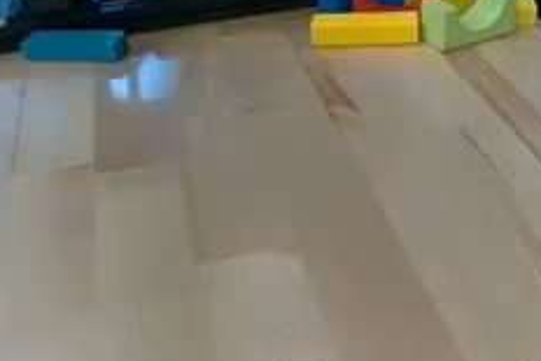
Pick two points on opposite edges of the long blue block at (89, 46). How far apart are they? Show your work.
Actual span ~ 7.8 cm
Opposite edges: (22, 46), (127, 46)
Span in the image = 127 - 22 = 105 px
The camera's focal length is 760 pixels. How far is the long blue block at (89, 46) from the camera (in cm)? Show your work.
Distance = focal length * actual span / span in the image = 760 * 7.8 / 105 = 56.5 cm
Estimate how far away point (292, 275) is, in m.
0.34
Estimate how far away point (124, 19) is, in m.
0.57
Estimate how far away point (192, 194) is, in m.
0.40
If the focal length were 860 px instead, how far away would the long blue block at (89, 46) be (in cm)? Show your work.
Distance = focal length * actual span / span in the image = 860 * 7.8 / 105 = 63.9 cm
